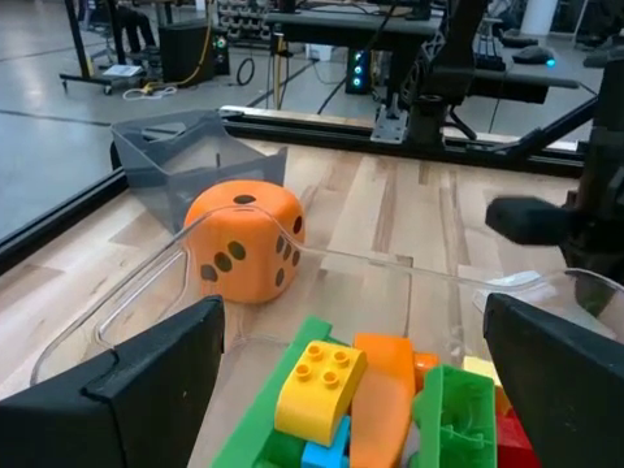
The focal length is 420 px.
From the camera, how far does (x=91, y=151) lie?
2.88 meters

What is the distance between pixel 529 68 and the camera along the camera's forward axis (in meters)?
1.04

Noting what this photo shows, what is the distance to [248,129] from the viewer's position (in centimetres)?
70.7

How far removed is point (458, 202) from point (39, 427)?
0.54 meters

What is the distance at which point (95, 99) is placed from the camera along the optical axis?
375.6cm

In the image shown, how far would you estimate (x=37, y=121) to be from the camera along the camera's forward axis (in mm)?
3330

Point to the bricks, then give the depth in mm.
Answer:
(368, 397), 237 mm

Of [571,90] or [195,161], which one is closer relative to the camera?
[195,161]

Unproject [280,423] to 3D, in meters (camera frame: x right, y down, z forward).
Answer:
(-0.017, 0.099, 0.219)

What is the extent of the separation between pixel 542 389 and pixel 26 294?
0.40 metres

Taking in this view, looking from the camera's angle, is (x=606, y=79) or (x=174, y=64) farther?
(x=174, y=64)

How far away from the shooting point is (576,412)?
73 mm

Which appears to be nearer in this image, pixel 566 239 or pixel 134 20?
pixel 566 239

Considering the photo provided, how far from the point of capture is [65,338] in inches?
12.28

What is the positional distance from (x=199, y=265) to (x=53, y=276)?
148mm

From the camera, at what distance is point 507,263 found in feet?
1.39

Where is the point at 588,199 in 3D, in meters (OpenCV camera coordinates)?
(0.204, -0.025, 0.305)

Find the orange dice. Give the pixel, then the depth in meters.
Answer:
(245, 242), 0.319 meters

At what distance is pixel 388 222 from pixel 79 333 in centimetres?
32.4
